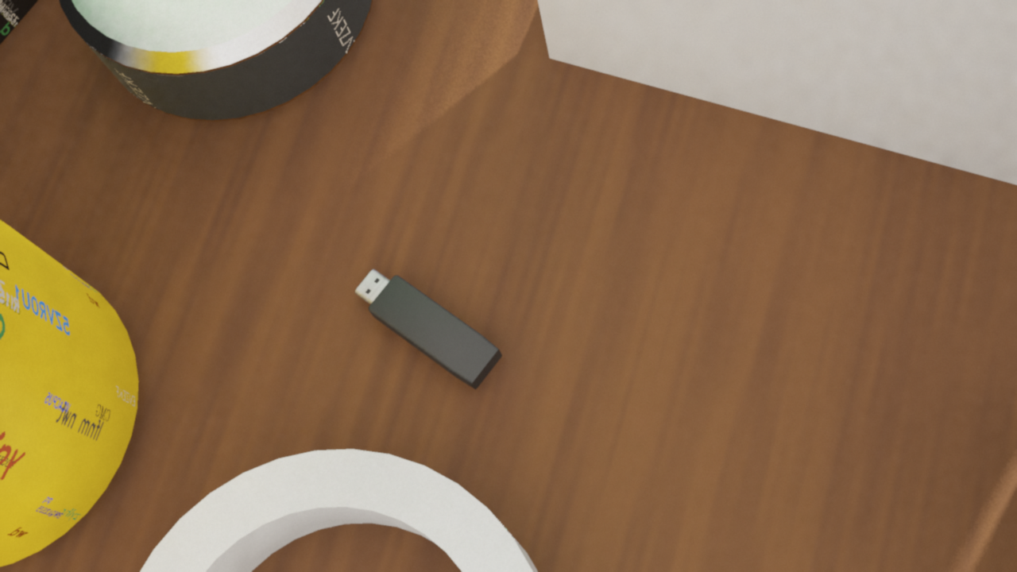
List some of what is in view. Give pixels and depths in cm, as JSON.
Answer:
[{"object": "plug", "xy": [429, 327], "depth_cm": 30.7}]

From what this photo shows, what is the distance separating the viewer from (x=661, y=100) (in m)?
0.33

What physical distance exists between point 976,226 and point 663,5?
0.10m

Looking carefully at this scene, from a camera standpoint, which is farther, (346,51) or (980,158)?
(346,51)

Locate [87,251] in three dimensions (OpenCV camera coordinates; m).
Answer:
(-0.118, -0.010, 0.336)

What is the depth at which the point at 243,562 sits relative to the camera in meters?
0.29

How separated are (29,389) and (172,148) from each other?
0.339 feet

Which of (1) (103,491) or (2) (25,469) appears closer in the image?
(2) (25,469)

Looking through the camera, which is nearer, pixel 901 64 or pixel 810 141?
pixel 901 64

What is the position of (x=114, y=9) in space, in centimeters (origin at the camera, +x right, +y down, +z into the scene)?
(-10.5, -7.4, 32.0)

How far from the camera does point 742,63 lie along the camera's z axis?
30.1 centimetres

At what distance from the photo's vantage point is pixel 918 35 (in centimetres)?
26.3

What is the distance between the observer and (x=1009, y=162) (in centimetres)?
29.7

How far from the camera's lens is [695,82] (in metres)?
0.32

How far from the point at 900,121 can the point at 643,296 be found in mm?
77

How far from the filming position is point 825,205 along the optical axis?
12.24 inches

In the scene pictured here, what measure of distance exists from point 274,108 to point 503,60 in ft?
0.22

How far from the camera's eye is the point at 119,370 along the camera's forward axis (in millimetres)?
304
